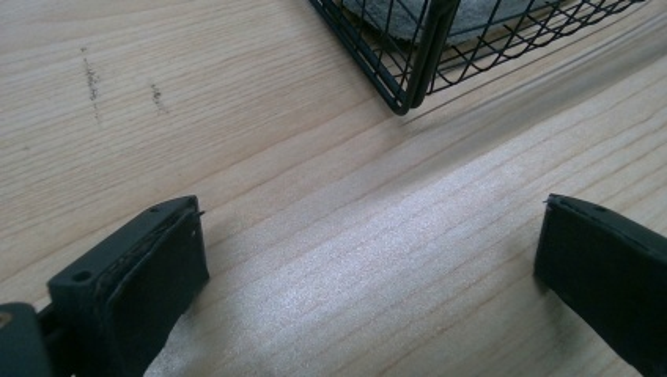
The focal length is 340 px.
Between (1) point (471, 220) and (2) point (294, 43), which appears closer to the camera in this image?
(1) point (471, 220)

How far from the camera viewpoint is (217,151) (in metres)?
0.113

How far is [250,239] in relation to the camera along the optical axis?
0.328ft

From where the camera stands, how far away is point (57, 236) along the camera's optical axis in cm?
10.0

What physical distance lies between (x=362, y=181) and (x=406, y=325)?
0.044 meters

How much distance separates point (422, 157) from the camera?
0.368ft

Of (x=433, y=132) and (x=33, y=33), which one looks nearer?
(x=433, y=132)

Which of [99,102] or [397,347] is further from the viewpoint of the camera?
[99,102]

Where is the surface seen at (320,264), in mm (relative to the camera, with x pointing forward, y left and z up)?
(97, 4, -22)

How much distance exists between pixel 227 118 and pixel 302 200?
4.1cm

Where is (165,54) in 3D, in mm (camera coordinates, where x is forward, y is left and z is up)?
(132, 65, 53)

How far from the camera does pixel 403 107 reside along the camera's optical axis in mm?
107

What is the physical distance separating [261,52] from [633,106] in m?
0.138

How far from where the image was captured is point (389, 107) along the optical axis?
0.120m

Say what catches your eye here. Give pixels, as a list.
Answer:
- basket (412, 60)

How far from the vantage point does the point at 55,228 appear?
101 mm

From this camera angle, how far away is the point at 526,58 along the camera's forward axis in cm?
13.2

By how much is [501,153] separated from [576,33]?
7.2 centimetres
